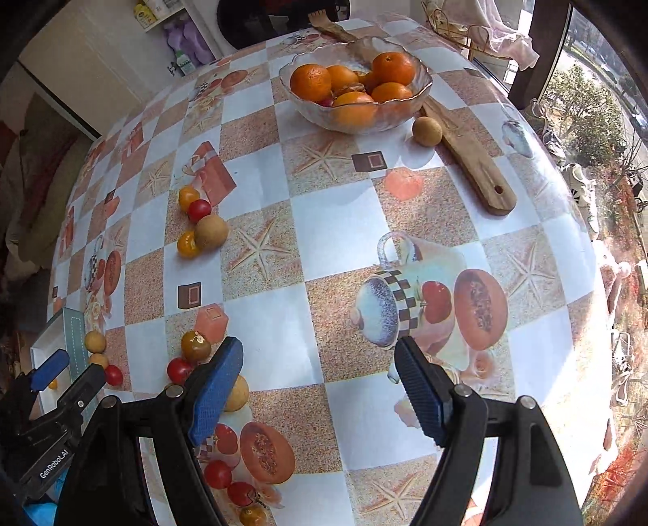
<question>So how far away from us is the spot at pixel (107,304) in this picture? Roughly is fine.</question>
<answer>203 millimeters.</answer>
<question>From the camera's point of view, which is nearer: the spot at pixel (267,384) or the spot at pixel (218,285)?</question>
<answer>The spot at pixel (267,384).</answer>
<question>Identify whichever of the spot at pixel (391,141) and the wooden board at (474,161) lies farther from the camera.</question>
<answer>The spot at pixel (391,141).</answer>
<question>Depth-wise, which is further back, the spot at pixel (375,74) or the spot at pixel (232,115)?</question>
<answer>The spot at pixel (232,115).</answer>
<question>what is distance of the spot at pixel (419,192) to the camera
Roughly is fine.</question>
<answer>163 millimeters.</answer>
